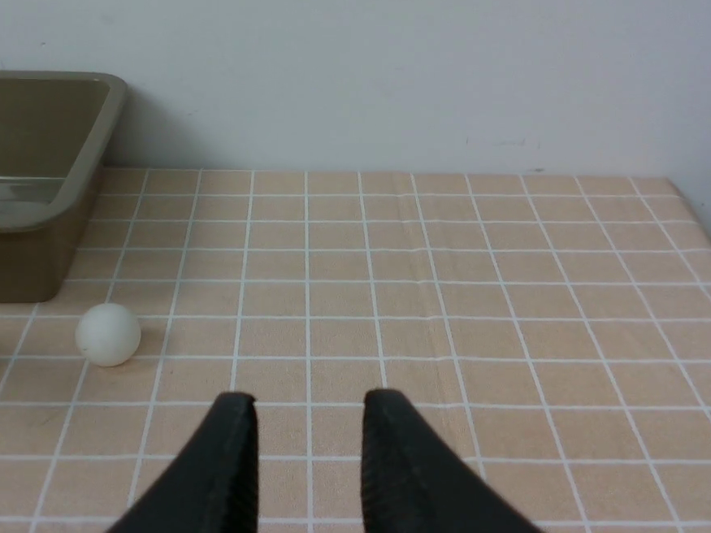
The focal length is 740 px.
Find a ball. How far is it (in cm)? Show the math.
Location: (106, 328)
Endpoints: (75, 334), (140, 334)
Span in pixels = 140 − 75 = 65 px
True span ≈ 3.9 cm
Depth = focal length × true span / span in pixels = 740 × 3.9 / 65 = 44.4 cm
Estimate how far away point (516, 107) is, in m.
0.639
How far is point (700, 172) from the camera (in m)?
0.668
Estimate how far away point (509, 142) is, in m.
0.659
